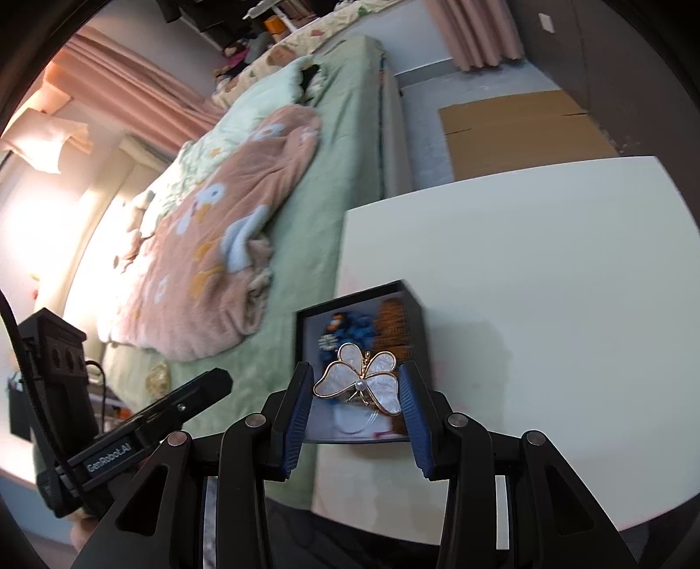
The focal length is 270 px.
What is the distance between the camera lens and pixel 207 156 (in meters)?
0.748

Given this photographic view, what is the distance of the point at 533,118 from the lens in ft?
2.326

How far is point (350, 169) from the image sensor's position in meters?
0.416

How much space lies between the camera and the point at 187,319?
346mm

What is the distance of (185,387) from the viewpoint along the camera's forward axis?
13.2 centimetres

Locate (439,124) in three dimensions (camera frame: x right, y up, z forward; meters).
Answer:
(0.377, 0.776, 0.959)

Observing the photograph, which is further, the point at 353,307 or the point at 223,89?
the point at 223,89

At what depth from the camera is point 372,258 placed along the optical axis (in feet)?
0.961

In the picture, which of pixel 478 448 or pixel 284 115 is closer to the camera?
pixel 478 448

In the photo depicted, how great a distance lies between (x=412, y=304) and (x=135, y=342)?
86.7cm

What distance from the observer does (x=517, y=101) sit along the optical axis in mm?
775

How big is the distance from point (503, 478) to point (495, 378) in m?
0.083

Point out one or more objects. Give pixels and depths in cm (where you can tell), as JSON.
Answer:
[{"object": "open box", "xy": [302, 332], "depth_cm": 23.7}, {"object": "butterfly brooch", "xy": [358, 385]}]

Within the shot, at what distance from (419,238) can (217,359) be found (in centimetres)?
34.2

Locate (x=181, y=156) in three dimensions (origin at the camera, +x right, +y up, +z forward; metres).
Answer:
(-0.860, 0.717, 0.996)

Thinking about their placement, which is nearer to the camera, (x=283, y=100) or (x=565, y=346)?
(x=565, y=346)

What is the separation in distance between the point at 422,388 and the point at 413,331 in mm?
93

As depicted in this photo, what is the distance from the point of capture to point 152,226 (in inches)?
37.69
